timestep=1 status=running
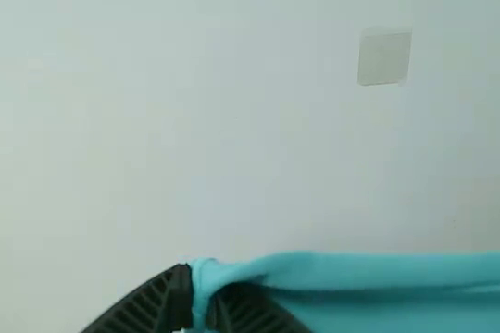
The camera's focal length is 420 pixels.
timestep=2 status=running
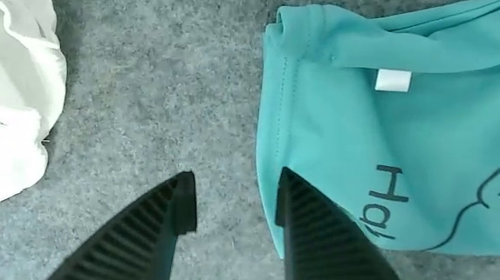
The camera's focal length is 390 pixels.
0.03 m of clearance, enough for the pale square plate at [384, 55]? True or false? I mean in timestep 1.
False

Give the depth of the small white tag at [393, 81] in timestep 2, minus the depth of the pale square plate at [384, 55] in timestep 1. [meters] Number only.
-0.288

